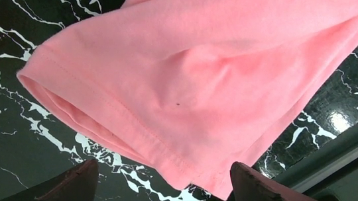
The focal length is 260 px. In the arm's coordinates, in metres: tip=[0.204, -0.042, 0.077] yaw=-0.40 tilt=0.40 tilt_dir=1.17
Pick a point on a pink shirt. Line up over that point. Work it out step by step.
Pink shirt: pixel (220, 73)
Spot straight below the gripper: (165, 131)
Error right in the picture ≈ 0.037 m
Error up in the picture ≈ 0.044 m
Picture right, in the arm's axes = (cos(yaw), sin(yaw)) = (cos(-0.40), sin(-0.40)) = (0.921, -0.389)
Picture up, in the arm's axes = (-sin(yaw), cos(yaw)) = (0.389, 0.921)
Move = error right × picture right + error up × picture up = 0.037 × (0.921, -0.389) + 0.044 × (0.389, 0.921) = (0.051, 0.026) m
New position = tip + move = (0.204, -0.042) + (0.051, 0.026) = (0.255, -0.016) m
Length of the move = √(0.051² + 0.026²) = 0.057 m
Lined up to begin with (within 0.02 m)? 0.057 ≥ 0.02, so no
